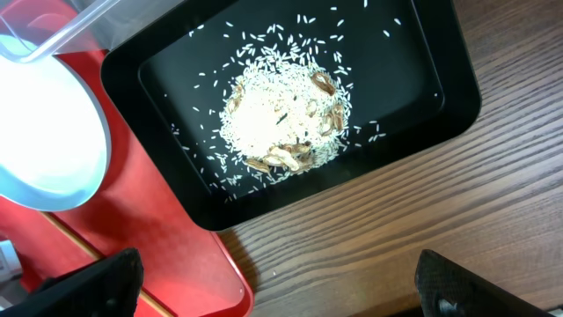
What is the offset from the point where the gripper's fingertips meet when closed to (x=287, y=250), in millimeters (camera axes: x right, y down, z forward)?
(10, 72, 236)

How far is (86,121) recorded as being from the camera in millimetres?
295

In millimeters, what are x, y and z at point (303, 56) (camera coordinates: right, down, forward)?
(22, -89, 251)

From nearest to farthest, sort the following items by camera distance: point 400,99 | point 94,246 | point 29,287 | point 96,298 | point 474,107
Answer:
point 96,298 < point 474,107 < point 400,99 < point 94,246 < point 29,287

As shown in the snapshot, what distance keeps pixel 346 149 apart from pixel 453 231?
0.484 feet

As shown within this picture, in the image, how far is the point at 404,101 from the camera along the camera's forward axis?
25.5 centimetres

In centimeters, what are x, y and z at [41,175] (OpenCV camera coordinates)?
(-27.5, 2.1, 32.7)

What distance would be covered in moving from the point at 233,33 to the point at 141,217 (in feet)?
0.76

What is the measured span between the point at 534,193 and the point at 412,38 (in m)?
0.20

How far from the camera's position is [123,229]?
1.129 feet

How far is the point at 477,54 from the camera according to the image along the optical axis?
23.7cm

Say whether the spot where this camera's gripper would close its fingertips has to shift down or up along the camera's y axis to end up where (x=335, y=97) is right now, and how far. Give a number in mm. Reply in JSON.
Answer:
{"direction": "up", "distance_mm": 90}

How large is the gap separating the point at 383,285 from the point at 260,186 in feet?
0.62

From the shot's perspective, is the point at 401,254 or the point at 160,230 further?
the point at 160,230

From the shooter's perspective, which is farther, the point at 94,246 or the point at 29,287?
the point at 29,287

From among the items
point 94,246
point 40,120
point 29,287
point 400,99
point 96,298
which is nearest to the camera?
point 96,298

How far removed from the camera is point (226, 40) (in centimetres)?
25.4

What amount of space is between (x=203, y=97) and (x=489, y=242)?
12.99 inches

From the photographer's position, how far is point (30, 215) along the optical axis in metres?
0.35

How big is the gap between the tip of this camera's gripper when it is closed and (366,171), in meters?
0.17

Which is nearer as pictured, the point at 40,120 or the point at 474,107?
the point at 474,107

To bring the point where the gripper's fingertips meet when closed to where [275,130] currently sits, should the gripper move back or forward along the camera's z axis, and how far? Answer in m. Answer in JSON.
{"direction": "forward", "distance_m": 0.177}

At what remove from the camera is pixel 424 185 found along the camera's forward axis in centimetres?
28.4

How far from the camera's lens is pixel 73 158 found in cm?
31.3

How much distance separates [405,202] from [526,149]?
116mm

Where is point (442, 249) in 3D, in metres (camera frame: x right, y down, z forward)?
(0.177, 0.099, 0.307)

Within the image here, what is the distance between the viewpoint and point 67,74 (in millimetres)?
268
